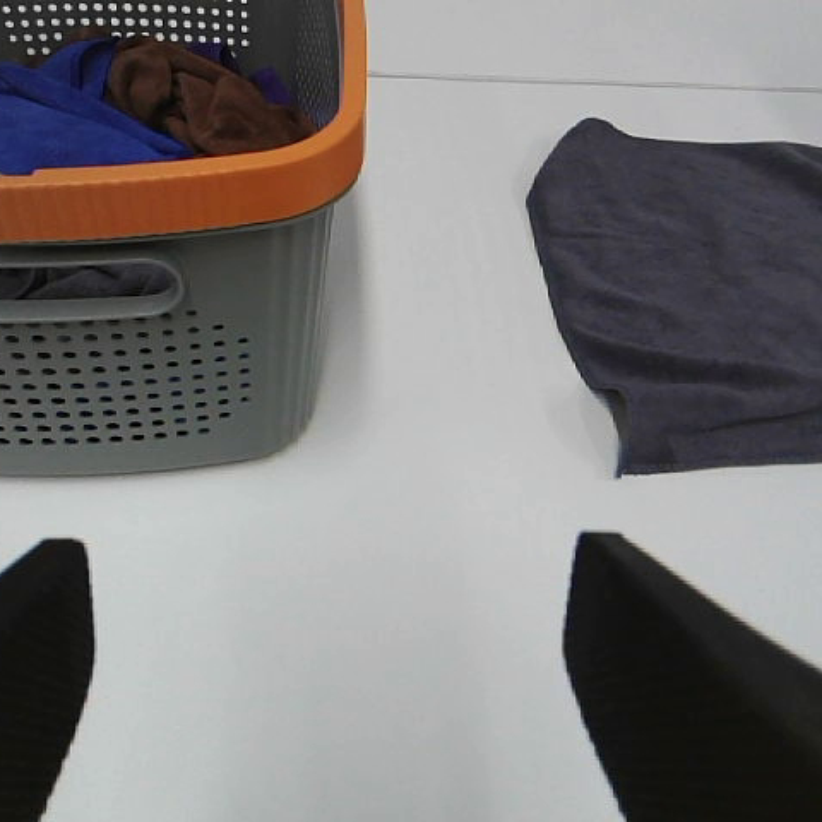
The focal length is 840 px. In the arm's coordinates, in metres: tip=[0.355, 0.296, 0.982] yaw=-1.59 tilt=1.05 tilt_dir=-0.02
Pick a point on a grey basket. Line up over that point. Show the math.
Grey basket: pixel (91, 369)
Going straight down, the gripper lands: below the picture
Offset right in the picture ≈ -0.095 m
Offset up in the picture ≈ 0.175 m
Picture right, in the arm's axes = (cos(yaw), sin(yaw)) = (cos(-1.59), sin(-1.59)) = (-0.019, -1.000)
Picture up, in the arm's axes = (-sin(yaw), cos(yaw)) = (1.000, -0.019)
Move = offset right × picture right + offset up × picture up = -0.095 × (-0.019, -1.000) + 0.175 × (1.000, -0.019) = (0.177, 0.092) m
Goal = tip + move = (0.355, 0.296) + (0.177, 0.092) = (0.532, 0.388) m
Length of the move = √(0.177² + 0.092²) = 0.199 m
Lined up to begin with (within 0.02 m)? 0.199 ≥ 0.02, so no
